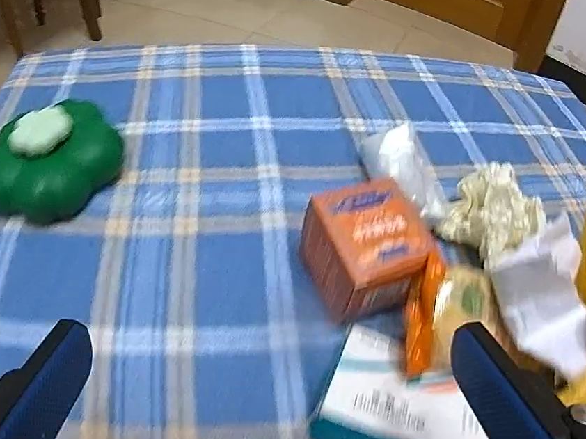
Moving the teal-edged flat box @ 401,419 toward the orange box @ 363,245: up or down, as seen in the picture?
up
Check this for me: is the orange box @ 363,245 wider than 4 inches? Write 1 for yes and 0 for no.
0
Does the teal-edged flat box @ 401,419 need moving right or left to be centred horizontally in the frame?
left
